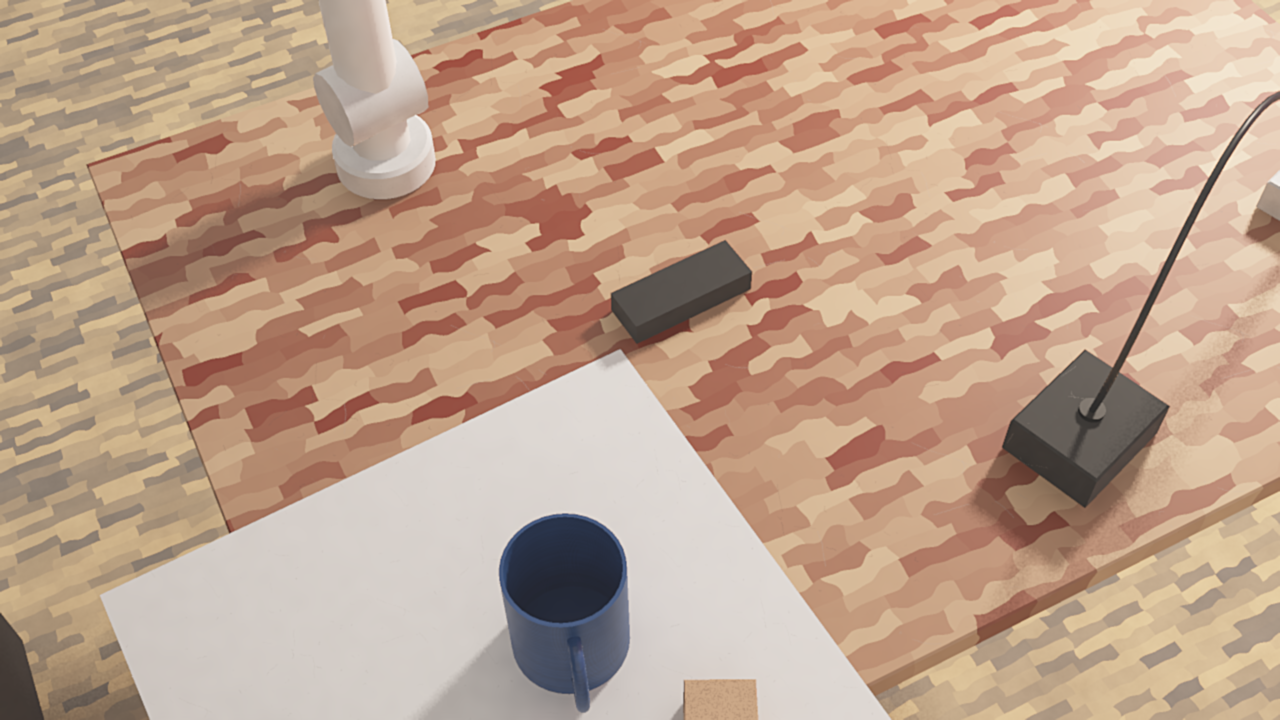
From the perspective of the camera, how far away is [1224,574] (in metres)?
1.981

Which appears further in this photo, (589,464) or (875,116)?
(875,116)

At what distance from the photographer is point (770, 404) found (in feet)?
4.057

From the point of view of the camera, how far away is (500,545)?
3.797 ft

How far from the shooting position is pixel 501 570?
1.020 meters

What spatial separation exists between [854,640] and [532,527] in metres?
0.264

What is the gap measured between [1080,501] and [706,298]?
35.9 cm

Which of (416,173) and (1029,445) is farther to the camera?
(416,173)

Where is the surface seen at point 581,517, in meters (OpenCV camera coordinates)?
(-0.042, 0.113, 1.045)

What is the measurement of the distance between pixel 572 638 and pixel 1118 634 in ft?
3.810

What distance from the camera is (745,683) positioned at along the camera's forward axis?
1040mm

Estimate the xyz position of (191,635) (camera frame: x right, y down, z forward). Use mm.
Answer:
(-343, 211, 1114)

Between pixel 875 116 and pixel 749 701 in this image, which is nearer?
pixel 749 701

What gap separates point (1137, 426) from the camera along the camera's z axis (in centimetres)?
116.6

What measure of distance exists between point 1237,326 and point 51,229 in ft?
6.132

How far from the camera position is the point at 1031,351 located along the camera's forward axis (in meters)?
1.267

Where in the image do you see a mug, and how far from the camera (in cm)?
[566, 589], 112.9 cm

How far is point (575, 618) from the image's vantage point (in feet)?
3.654
